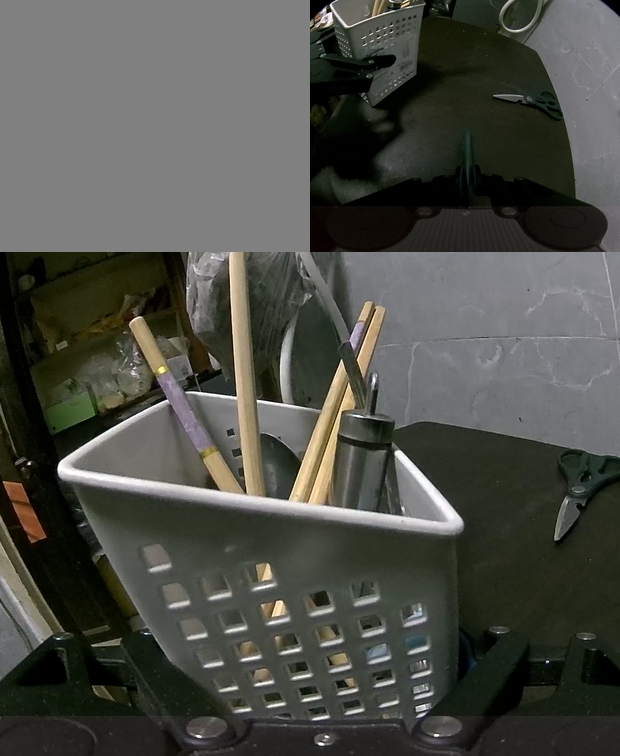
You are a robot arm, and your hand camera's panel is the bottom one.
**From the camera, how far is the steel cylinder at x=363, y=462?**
approximately 13.5 centimeters

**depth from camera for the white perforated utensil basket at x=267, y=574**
approximately 8.1 centimeters

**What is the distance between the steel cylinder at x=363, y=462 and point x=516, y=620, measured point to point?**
approximately 16.5 centimeters

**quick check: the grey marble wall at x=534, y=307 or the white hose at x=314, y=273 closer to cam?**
the grey marble wall

